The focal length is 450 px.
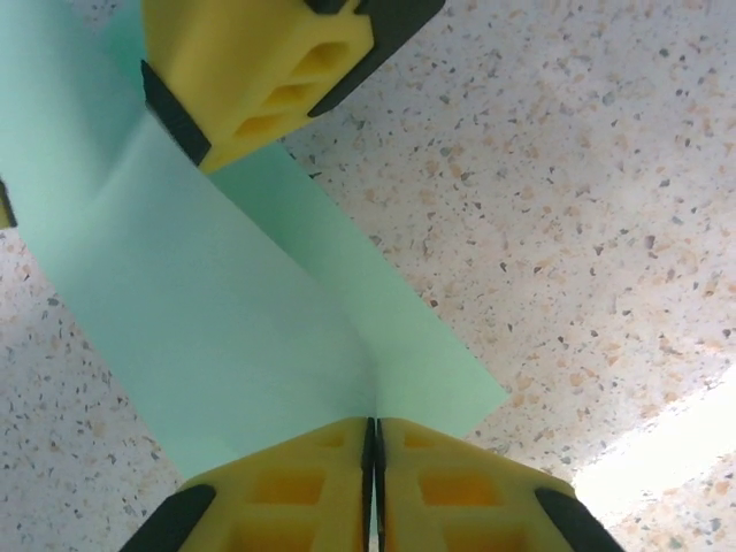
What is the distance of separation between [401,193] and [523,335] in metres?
0.053

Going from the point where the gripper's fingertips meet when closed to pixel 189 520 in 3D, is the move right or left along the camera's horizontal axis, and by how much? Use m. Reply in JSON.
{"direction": "left", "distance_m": 0.023}

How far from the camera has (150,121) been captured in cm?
15.4

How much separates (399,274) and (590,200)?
5.6cm

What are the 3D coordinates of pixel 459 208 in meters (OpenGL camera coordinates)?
(0.026, 0.019, -0.130)

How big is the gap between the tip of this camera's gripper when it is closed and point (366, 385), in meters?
0.039

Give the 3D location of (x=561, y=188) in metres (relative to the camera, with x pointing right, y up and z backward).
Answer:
(0.054, 0.024, -0.123)

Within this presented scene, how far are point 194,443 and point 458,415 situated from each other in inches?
3.36

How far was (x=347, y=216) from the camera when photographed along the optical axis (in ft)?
0.452

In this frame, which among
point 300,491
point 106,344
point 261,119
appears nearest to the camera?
point 300,491

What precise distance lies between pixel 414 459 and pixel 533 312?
6.8 centimetres

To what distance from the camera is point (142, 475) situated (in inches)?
5.90

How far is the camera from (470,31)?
0.132 meters

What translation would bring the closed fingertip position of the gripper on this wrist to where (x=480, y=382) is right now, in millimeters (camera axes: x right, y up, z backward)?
(30, 4, -32)

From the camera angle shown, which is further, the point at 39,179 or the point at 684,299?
the point at 39,179

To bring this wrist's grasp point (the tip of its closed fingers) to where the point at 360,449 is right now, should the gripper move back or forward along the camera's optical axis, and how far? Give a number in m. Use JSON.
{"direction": "back", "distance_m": 0.020}

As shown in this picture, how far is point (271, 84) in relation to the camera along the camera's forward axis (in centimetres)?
7.3

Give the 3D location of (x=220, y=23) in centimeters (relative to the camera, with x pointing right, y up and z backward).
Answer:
(-2.4, 4.2, -7.3)

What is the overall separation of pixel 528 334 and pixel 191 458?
0.113 m

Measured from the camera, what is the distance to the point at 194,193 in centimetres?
14.9

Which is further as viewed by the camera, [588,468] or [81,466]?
[81,466]

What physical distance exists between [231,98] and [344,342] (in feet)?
0.255

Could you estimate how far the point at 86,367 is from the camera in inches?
6.22

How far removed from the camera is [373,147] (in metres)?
0.137

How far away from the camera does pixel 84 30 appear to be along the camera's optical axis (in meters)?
0.165

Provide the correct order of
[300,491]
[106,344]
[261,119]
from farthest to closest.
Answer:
1. [106,344]
2. [261,119]
3. [300,491]
